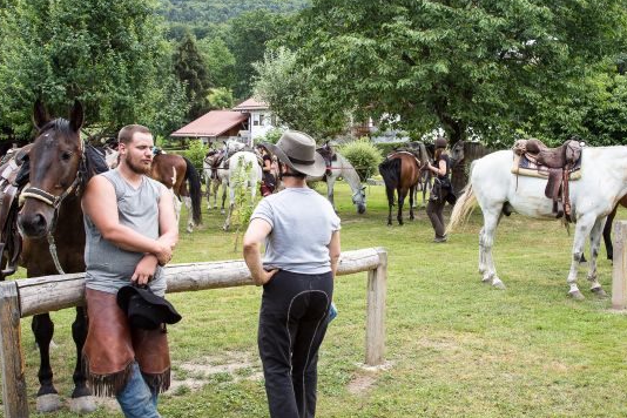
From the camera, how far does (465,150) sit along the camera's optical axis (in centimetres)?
1922

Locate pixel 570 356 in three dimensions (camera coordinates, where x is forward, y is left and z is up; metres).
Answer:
(6.24, -2.48, -1.42)

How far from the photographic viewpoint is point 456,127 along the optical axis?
17930 mm

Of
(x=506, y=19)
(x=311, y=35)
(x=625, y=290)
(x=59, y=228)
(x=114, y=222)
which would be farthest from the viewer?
(x=311, y=35)

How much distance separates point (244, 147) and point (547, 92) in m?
9.11

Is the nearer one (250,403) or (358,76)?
(250,403)

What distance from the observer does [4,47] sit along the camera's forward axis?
53.6 feet

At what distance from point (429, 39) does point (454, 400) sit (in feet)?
36.9

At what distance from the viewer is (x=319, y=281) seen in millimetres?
3911

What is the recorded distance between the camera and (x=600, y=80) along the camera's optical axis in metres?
20.2

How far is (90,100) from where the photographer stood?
15.8 meters

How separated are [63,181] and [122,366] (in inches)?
48.3

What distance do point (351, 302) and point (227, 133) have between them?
2055 inches

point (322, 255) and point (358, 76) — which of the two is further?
point (358, 76)

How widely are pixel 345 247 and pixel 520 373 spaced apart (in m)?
7.70

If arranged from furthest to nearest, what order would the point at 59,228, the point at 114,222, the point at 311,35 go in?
the point at 311,35
the point at 59,228
the point at 114,222

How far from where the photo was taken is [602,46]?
17.1 m

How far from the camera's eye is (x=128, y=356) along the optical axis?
12.9 ft

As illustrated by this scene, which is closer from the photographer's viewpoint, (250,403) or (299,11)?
(250,403)

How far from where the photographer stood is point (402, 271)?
1052 cm

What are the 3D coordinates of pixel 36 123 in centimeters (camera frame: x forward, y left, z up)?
(444, 187, 58)

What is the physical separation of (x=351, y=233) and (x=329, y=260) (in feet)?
37.9

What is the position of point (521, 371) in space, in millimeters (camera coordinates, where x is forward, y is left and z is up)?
(5832, -1874, -1457)
